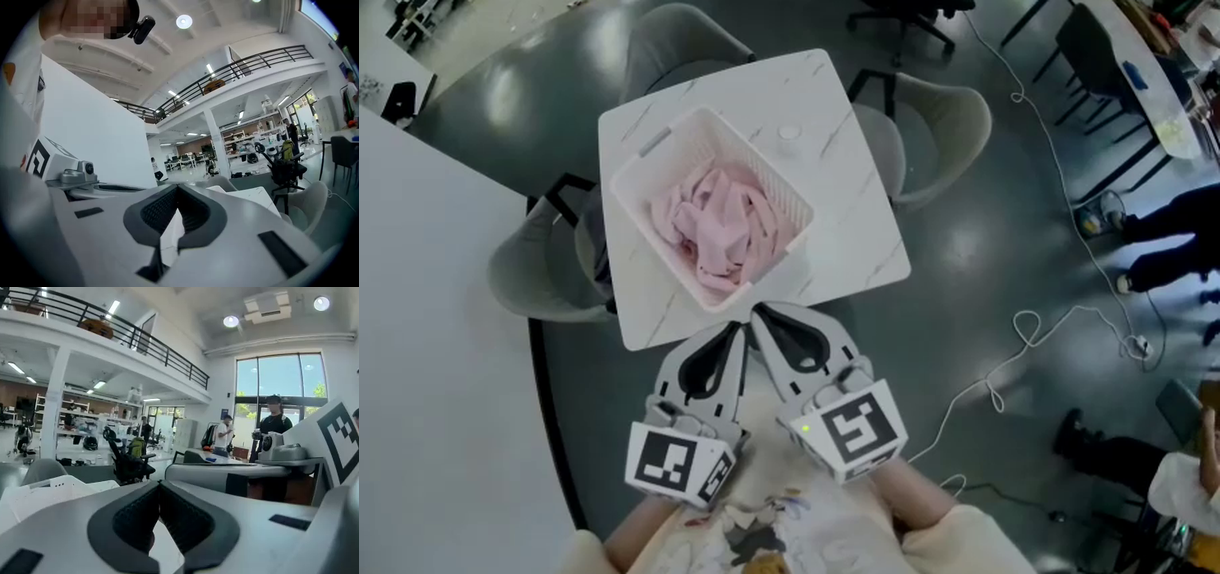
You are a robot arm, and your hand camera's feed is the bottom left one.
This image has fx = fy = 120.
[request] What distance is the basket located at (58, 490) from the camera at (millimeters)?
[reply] 313 mm
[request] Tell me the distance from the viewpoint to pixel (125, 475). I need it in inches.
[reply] 63.1 in
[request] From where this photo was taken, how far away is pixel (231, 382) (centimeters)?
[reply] 483.5 cm
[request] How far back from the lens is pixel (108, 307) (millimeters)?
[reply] 3115 mm
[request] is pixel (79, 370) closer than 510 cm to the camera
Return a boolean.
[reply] true
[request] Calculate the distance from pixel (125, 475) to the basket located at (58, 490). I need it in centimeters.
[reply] 138.7 cm
